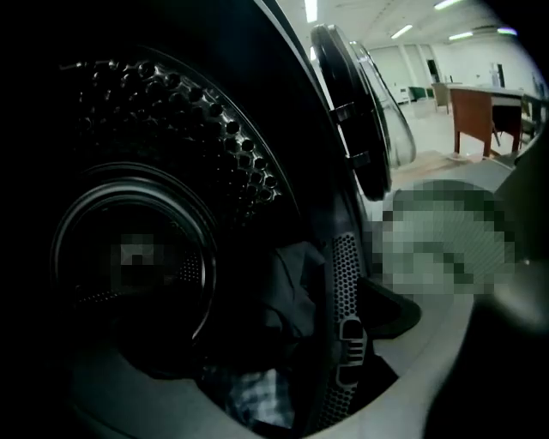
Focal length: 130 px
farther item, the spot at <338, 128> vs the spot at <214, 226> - The spot at <214, 226>
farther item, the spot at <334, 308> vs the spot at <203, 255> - The spot at <203, 255>
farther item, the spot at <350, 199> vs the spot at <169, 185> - The spot at <169, 185>
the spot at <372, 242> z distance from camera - 19.6 centimetres
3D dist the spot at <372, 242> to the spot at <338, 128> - 19.1 centimetres
